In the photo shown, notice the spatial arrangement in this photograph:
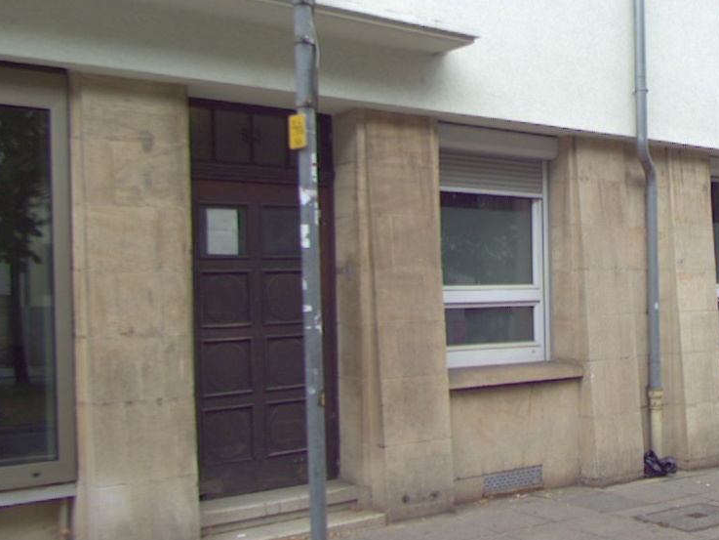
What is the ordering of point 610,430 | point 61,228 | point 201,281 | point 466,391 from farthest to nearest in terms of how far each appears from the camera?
point 610,430, point 466,391, point 201,281, point 61,228

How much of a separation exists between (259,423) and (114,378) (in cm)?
129

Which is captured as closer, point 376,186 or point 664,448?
point 376,186

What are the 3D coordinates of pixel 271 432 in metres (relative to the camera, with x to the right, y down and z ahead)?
(-0.59, 1.08, 6.90)

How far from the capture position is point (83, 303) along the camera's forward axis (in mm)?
5986

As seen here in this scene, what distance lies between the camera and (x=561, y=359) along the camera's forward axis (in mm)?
7967

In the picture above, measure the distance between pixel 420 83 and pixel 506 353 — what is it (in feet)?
7.54

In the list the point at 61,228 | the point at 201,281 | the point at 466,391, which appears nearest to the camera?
the point at 61,228

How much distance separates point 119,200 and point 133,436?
4.36ft

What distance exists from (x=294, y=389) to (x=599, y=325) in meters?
2.67

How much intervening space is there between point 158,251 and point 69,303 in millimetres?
566

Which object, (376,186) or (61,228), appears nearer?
(61,228)

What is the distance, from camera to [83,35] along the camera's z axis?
587 cm

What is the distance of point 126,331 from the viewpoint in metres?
5.95

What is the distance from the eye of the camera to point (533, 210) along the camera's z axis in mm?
8214

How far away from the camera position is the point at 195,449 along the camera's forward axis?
6.12m

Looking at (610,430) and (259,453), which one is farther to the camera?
(610,430)

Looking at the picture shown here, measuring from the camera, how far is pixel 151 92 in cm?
617

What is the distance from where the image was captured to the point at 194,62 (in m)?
6.16

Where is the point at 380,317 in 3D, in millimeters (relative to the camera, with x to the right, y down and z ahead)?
(164, 321, 6857)

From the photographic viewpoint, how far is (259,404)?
691 cm

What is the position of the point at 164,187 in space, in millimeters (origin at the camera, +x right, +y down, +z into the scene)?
(-1141, -473, 6163)

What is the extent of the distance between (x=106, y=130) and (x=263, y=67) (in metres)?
1.05
